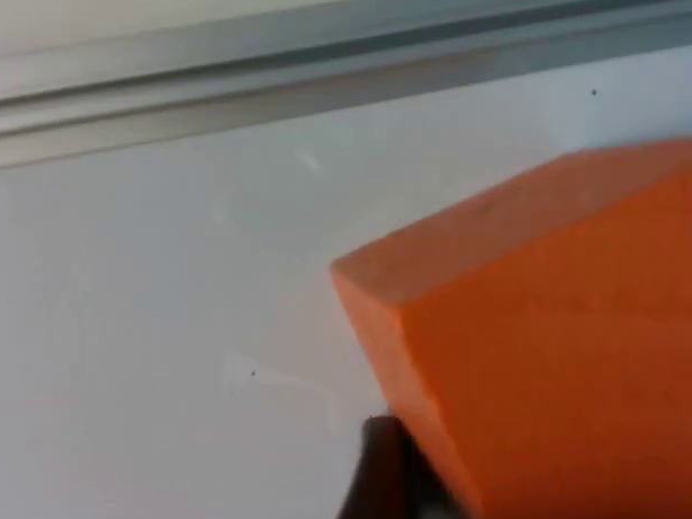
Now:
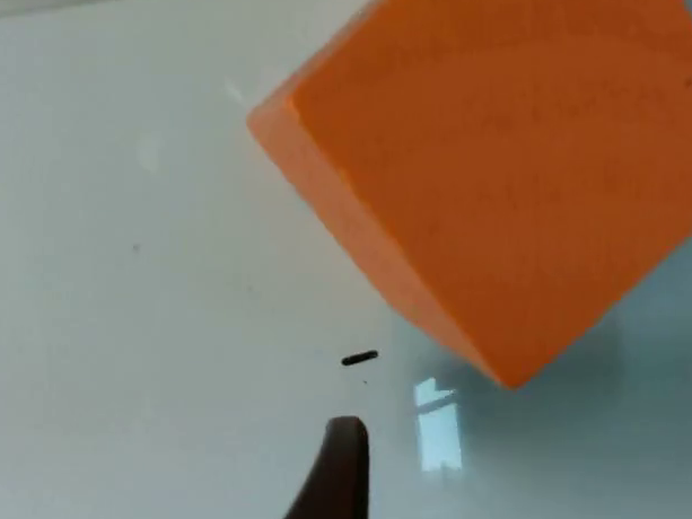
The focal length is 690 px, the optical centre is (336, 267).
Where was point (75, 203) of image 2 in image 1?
[201, 325]
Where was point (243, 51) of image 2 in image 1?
[373, 169]
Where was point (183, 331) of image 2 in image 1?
[304, 456]
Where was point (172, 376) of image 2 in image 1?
[291, 504]
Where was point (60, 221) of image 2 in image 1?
[186, 343]
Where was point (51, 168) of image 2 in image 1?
[180, 291]
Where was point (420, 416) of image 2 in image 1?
out of view
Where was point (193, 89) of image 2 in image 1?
[322, 209]
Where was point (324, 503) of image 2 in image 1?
on the gripper
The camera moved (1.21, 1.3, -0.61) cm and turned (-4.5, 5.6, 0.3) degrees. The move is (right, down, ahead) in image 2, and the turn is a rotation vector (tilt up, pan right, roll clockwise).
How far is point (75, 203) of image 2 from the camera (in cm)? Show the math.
Match in image 1: (201, 325)
Lens distortion: small
With the camera's turn undone = (201, 325) rotated by (4.5, -5.6, -0.3) degrees = (130, 272)
Parallax in y = 272 − 203 = 69 px
Pixels from centre = 272 − 267 = 5 px
Depth = (focal length × move down − pixels from centre × move ahead) / parallax = (690 × 1.3 − 5 × (-0.61)) / 69 = (897 − (-3.05)) / 69 = 900.05 / 69 = 13.0 cm
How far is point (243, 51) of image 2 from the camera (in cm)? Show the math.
Match in image 1: (373, 169)
Lens distortion: small
With the camera's turn undone = (373, 169) rotated by (4.5, -5.6, -0.3) degrees = (305, 113)
Parallax in x = 305 − 243 = 62 px
Pixels from centre = 305 − 336 = -31 px
Depth = (focal length × move right − pixels from centre × move ahead) / parallax = (690 × 1.21 − (-31) × (-0.61)) / 62 = (834.9 − 18.91) / 62 = 815.99 / 62 = 13.2 cm
